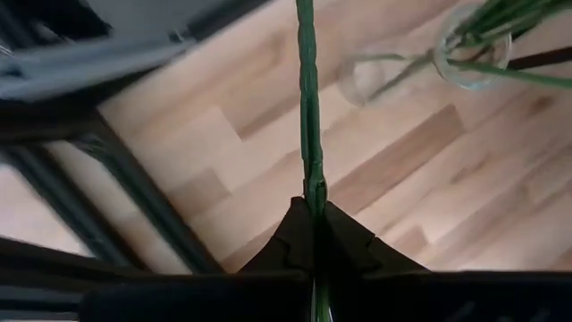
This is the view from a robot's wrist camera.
Report the depth value at the point at <446, 148>. I need it in m. Number only.

0.328

closest to cam between the point at <18, 131> and the point at <387, 206>?

point at <18, 131>

What's the additional depth of the point at <396, 144> compared with the point at <56, 118>, in m? Number only.

0.117

What's the distance to the point at <117, 13> from the camera position, in m? Number only.

0.255

Range to the point at <336, 156>, in m? Number only.

0.306

how far is the point at <56, 118> from the point at <117, 13> in real life
I need it in m. Number only.

0.117

